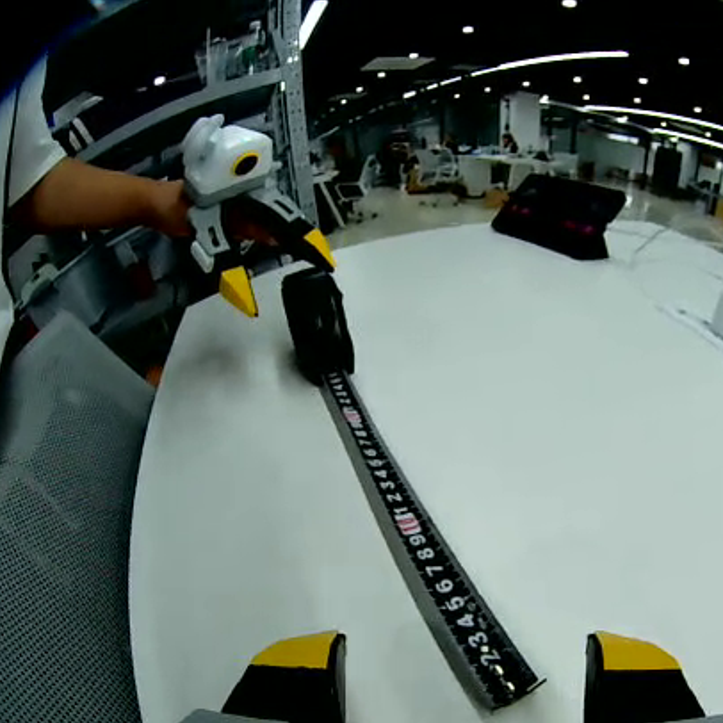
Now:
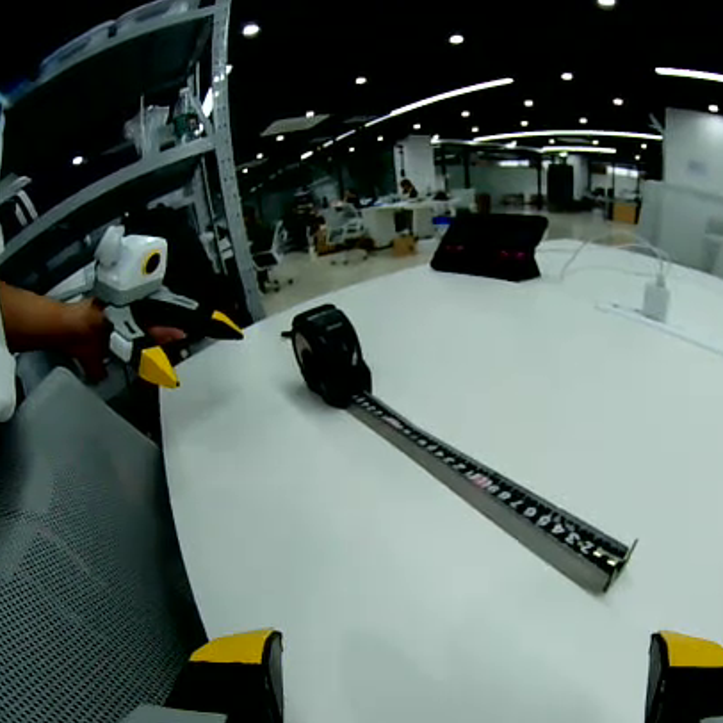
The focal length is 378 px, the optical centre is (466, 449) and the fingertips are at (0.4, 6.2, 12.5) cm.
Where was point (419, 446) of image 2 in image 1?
[364, 456]
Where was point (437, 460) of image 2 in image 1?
[373, 481]
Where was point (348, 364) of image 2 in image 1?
[329, 334]
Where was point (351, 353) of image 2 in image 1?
[333, 323]
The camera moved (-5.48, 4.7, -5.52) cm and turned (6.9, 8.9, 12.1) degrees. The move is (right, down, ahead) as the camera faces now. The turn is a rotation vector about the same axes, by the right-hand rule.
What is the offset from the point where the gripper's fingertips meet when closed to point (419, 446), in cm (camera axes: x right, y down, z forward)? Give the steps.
Same point in image 1: (364, 456)
Lens distortion: small
With the camera's turn undone = (364, 456) rotated by (-6.9, -8.9, -12.1) degrees = (305, 533)
Parallax in x = 305 - 419 = -114 px
Pixels from centre = 305 - 466 = -161 px
Depth = (focal length × move right - pixels from centre × move ahead) / parallax = (378 × (-5.48) - (-161) × (-5.52)) / (-114) = (-2071.44 - 888.72) / (-114) = -2960.16 / (-114) = 26.0 cm
Right of the camera = (x - centre x) × depth / focal length = (419 - 466) × 26.0 / 378 = -3.2 cm
Down from the camera = (y - centre y) × depth / focal length = (446 - 449) × 26.0 / 378 = -0.2 cm
Offset = (right, down, depth) - fingertips = (-3.2, -0.2, 26.0) - (0.4, 6.2, 12.5) = (-3.6, -6.4, 13.5) cm
Between the fingers? no
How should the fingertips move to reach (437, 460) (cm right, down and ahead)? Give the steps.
Same point in image 1: (373, 481)
Lens distortion: small
With the camera's turn undone = (373, 481) rotated by (-6.9, -8.9, -12.1) degrees = (320, 557)
Parallax in x = 320 - 437 = -117 px
Pixels from centre = 320 - 466 = -146 px
Depth = (focal length × move right - pixels from centre × move ahead) / parallax = (378 × (-5.48) - (-146) × (-5.52)) / (-117) = (-2071.44 - 805.92) / (-117) = -2877.36 / (-117) = 24.6 cm
Right of the camera = (x - centre x) × depth / focal length = (437 - 466) × 24.6 / 378 = -1.9 cm
Down from the camera = (y - centre y) × depth / focal length = (460 - 449) × 24.6 / 378 = 0.7 cm
Offset = (right, down, depth) - fingertips = (-1.9, 0.7, 24.6) - (0.4, 6.2, 12.5) = (-2.3, -5.5, 12.1) cm
Between the fingers? no
